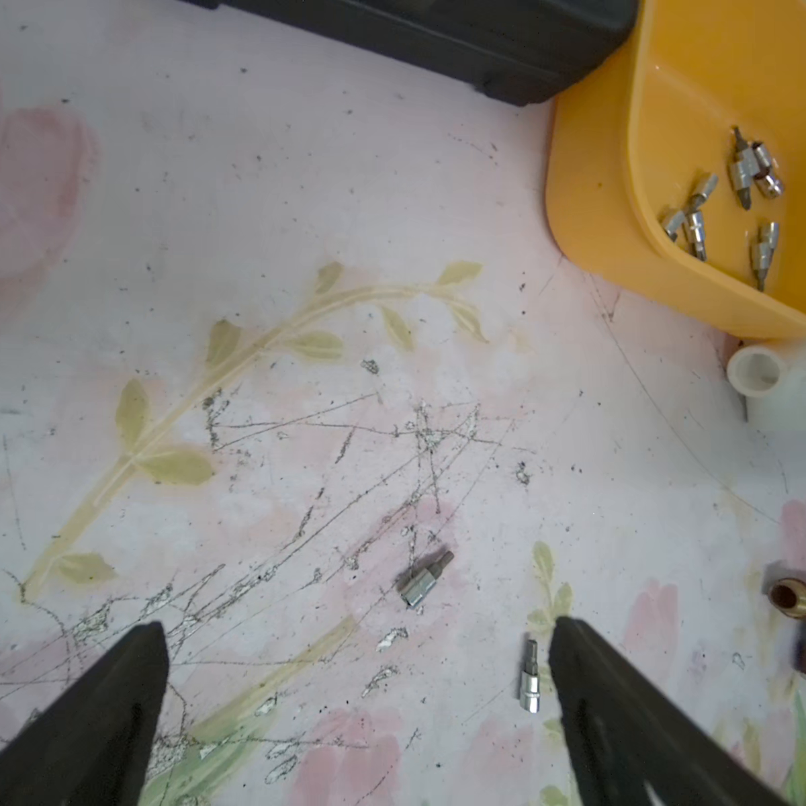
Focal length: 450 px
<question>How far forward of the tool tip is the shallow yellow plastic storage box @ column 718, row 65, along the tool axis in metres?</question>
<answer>I'd say 0.279 meters.</answer>
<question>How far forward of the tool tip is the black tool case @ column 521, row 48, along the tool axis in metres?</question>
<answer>I'd say 0.187 meters.</answer>
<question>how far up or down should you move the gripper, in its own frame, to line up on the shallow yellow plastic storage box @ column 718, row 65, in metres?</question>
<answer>The TCP, moving up or down in gripper coordinates to center on the shallow yellow plastic storage box @ column 718, row 65, needs to go 0.132 meters up.</answer>
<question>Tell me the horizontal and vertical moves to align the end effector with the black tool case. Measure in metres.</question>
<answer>Move 0.074 meters to the right and 0.126 meters up to align with the black tool case.</answer>
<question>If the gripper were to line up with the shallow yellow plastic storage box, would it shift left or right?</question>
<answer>Right for the shallow yellow plastic storage box.</answer>
